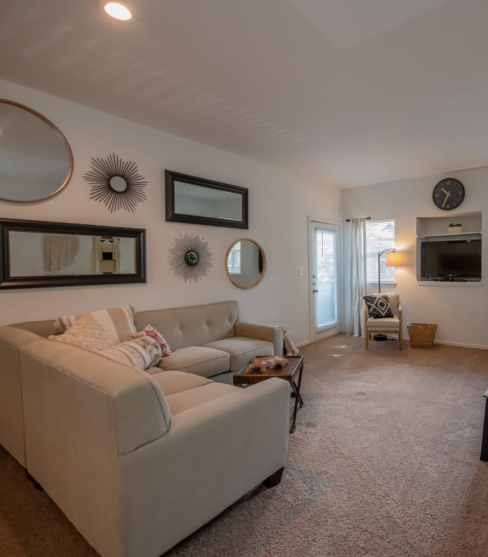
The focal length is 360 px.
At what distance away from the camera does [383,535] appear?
5.48 feet

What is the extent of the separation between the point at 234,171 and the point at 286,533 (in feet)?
12.2

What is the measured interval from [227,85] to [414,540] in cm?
300

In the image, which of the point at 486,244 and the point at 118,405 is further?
the point at 486,244

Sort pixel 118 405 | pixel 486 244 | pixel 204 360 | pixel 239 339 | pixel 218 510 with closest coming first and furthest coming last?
pixel 118 405 < pixel 218 510 < pixel 204 360 < pixel 239 339 < pixel 486 244

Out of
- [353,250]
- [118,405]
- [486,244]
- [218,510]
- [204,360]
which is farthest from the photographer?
[353,250]

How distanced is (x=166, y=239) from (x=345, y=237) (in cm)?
377

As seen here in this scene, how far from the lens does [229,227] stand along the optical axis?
4305 millimetres

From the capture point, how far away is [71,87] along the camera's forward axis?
8.89 ft

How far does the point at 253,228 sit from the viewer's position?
466 cm

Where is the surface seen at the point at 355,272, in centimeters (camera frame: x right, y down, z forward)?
(191, -10, 619)

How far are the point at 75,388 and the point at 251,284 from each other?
3273mm

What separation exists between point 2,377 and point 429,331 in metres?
5.17

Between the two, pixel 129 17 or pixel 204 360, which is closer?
pixel 129 17

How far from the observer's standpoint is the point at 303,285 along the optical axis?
18.1 ft

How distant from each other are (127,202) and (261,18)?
1953mm

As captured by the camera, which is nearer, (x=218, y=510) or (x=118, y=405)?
(x=118, y=405)

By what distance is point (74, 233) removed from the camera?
2.96 metres

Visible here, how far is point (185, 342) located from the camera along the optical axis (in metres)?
3.48

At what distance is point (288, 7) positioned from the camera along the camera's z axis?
6.14 feet

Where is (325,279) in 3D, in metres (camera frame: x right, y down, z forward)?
(1.37, 0.02, 6.04)

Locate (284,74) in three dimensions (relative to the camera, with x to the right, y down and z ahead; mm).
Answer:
(284, -1449, 2559)

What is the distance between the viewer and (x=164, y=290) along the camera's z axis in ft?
12.0
